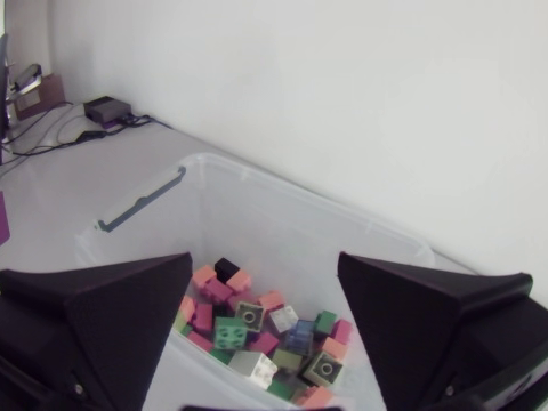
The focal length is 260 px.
### Depth reading at the surface at x=252, y=110? Roughly is fine.
0.56 m

### Depth reading at the surface at x=142, y=24? Roughly is fine.
0.60 m

### Depth reading at the surface at x=339, y=353? Roughly is fine.
0.26 m

